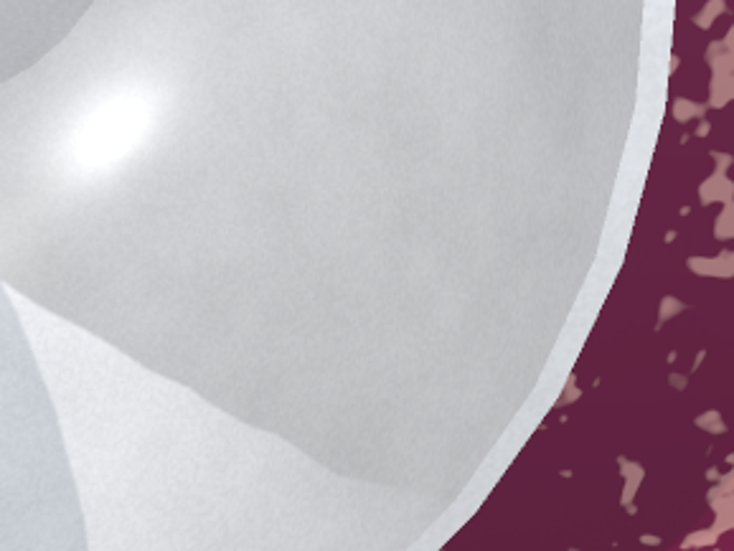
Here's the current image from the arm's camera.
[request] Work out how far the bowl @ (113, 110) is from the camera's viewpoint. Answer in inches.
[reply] 7.4 in
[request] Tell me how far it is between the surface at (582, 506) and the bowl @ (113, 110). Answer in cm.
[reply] 12.4 cm
